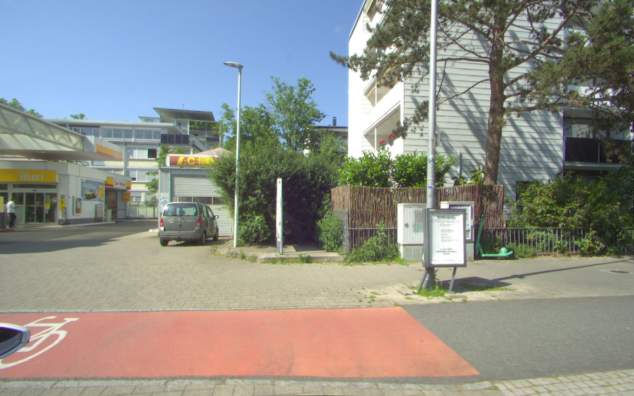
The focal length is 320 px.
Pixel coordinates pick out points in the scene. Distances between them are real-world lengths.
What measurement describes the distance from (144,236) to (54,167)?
42.1ft

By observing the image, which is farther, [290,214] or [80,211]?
[80,211]

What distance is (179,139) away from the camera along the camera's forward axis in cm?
4140

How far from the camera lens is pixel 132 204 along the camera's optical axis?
3812 cm

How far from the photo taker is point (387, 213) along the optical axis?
837 cm

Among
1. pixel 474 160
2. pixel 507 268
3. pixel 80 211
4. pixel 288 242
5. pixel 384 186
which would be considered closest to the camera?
pixel 507 268

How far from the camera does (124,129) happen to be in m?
43.2

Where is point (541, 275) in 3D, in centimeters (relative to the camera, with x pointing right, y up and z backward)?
(465, -142, -672)

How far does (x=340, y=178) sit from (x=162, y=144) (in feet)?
122

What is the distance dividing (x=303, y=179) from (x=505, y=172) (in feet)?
33.6

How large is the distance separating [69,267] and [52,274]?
2.20 feet

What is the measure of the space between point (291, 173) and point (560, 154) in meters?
13.6

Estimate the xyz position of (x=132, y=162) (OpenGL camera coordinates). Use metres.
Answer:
(-23.35, 5.09, -40.88)

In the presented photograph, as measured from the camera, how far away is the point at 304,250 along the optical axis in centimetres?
896

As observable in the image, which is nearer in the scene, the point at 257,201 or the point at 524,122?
the point at 257,201

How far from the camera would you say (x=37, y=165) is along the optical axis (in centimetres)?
2264

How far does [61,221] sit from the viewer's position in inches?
901

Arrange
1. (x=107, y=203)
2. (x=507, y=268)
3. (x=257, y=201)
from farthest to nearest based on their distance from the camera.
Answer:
1. (x=107, y=203)
2. (x=257, y=201)
3. (x=507, y=268)

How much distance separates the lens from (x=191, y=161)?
1968 cm

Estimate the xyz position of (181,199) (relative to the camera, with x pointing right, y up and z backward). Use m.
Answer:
(-8.31, 0.29, -19.87)

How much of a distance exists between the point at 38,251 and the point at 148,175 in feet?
114

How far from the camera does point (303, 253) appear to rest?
8.50 m
